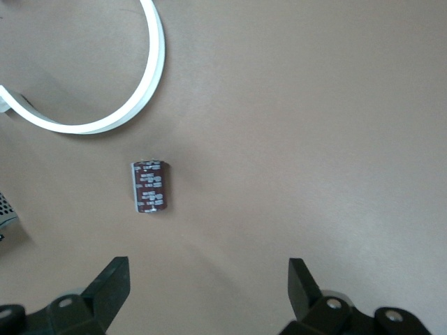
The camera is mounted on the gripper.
Question: to reach the white curved strip near (149, 85) the gripper should move how much each direction in its frame
Give it in centimeters. Answer in JSON. Positive means right and up and forward.
Answer: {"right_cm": -5.9, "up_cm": 13.2, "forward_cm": 9.1}

Question: In the gripper's frame of reference, is the dark red capacitor near (150, 186) up or down from the jaws' axis, and how much (centimeters)? Answer in JSON. Use signs: + is up.
Answer: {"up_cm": 4.1}

Question: How far left or right of the fingertips is the dark red capacitor near (150, 186) (centimeters)? Answer in JSON. Use signs: + is right.
Answer: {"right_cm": -5.8}

